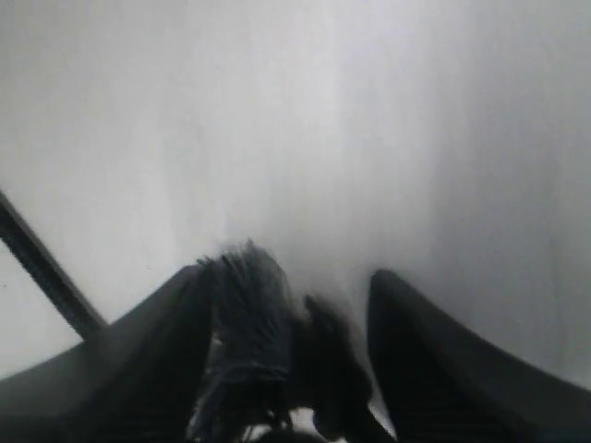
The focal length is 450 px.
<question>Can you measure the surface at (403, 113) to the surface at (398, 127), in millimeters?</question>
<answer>3 millimeters</answer>
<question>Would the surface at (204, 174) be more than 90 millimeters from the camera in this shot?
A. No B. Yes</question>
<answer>B.</answer>
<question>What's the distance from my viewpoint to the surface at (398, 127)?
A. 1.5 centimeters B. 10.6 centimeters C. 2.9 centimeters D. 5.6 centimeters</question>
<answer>B.</answer>
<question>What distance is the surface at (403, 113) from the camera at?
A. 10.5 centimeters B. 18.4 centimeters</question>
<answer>A.</answer>
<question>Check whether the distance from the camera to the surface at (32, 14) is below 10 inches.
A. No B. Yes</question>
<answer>B.</answer>
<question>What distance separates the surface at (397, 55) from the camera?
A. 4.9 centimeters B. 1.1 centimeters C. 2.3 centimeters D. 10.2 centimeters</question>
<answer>D.</answer>
